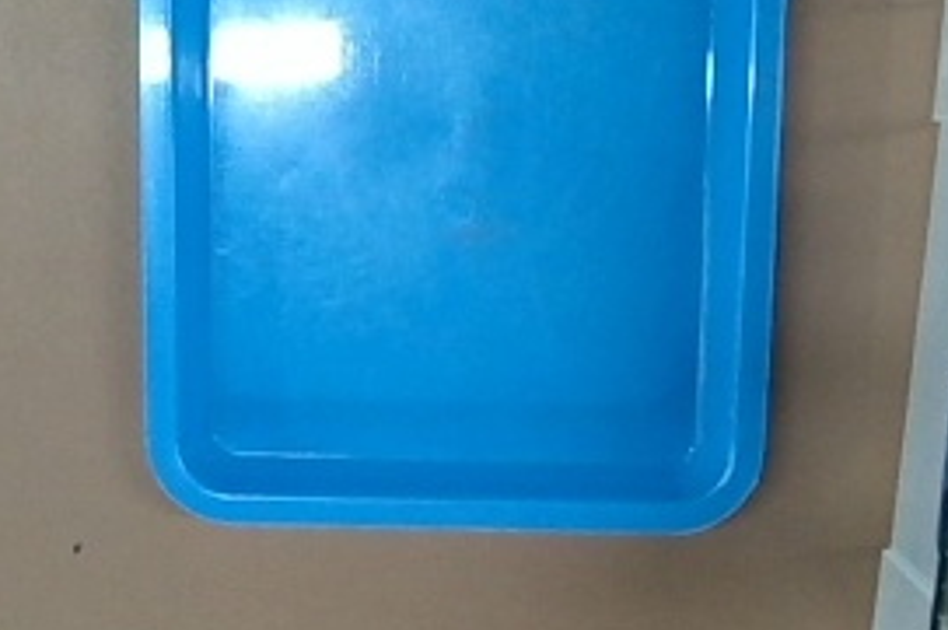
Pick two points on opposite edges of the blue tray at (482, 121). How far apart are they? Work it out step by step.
Real size ≈ 26.6 cm
Edges: (141, 118), (778, 125)
Size in the image = √((778 - 141)² + (125 - 118)²) = 637 px
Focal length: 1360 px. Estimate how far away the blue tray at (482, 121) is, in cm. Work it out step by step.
Depth = focal length × real size / size in the image = 1360 × 26.6 / 637 = 56.8 cm
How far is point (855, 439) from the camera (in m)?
0.607
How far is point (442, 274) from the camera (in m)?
0.597
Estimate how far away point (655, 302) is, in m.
0.597
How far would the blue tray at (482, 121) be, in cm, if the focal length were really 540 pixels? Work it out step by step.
Depth = focal length × real size / size in the image = 540 × 26.6 / 637 = 22.5 cm
